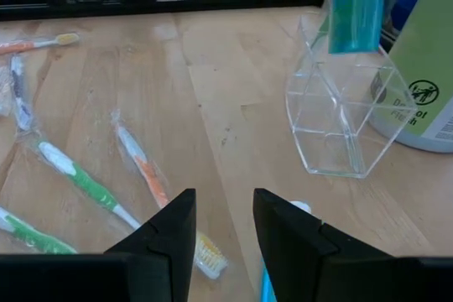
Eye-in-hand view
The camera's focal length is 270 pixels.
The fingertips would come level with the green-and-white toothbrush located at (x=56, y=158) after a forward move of 12.9 cm.
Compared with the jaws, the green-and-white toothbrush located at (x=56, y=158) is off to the left.
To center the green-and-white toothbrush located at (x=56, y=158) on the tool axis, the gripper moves 13.8 cm to the left and 3.4 cm down.
